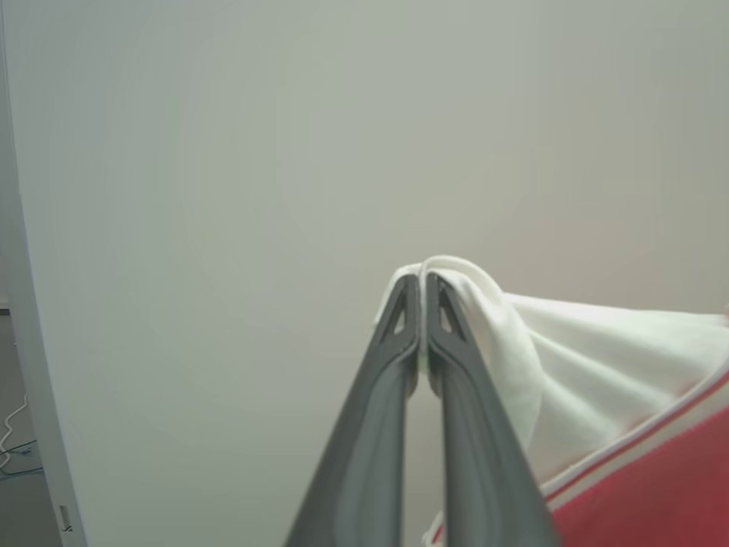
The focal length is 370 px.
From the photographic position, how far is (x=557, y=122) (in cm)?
31.6

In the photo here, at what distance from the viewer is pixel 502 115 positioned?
31.4cm

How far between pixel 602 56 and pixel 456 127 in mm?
158

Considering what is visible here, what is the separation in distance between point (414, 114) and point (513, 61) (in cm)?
10.2

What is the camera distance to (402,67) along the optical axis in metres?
0.318

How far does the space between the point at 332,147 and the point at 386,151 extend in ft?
0.164

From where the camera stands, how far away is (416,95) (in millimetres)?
316

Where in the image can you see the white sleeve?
[590,356]

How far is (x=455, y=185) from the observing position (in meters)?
0.334

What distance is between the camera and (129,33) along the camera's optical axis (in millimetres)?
330

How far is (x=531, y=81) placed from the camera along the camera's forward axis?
1.021ft

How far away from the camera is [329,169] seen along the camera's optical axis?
13.50 inches

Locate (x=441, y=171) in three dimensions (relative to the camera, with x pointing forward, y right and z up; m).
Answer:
(0.331, 0.071, 0.094)

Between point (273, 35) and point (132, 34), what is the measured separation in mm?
123

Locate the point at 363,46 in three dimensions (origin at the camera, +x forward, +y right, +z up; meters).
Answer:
(0.321, -0.001, 0.201)
